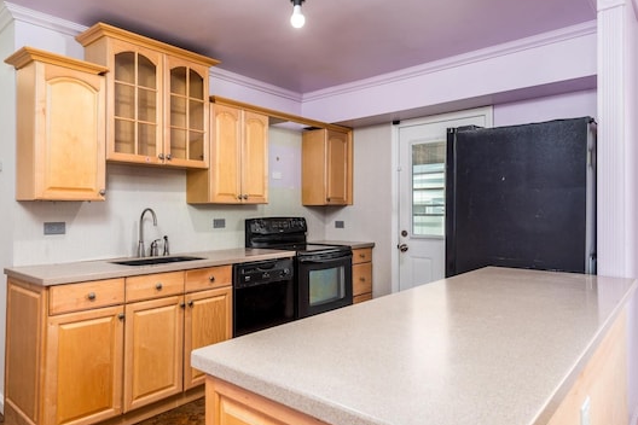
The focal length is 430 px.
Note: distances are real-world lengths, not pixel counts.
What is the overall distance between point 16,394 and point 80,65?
1878 mm

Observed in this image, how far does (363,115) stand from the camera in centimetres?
408

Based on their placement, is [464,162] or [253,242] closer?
[464,162]

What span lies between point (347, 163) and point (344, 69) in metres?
1.08

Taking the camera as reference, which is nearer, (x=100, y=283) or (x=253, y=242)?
(x=100, y=283)

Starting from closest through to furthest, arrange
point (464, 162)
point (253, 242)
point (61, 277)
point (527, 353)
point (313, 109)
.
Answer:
point (527, 353) → point (61, 277) → point (464, 162) → point (253, 242) → point (313, 109)

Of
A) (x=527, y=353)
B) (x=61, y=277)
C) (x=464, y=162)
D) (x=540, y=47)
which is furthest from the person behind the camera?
(x=540, y=47)

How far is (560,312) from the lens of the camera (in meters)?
1.36

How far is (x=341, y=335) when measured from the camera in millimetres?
1115

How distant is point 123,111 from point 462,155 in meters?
2.11

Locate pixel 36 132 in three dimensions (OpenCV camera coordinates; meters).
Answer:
(-1.54, -0.44, 2.29)

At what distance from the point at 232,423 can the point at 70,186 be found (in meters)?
2.00

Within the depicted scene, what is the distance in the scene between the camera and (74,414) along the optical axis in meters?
2.19

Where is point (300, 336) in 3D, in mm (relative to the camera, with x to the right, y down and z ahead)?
(-49, 317, 1110)

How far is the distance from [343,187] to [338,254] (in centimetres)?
89

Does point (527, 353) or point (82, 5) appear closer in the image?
point (527, 353)

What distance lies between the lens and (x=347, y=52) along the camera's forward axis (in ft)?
10.9

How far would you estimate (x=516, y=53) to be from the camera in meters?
3.17

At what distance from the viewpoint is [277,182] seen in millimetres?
4211

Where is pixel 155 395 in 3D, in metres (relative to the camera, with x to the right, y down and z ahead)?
(-0.97, 1.08, 2.53)

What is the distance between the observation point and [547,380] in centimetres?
82

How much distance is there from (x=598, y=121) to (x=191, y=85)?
2536 mm

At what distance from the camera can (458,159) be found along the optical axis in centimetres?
253
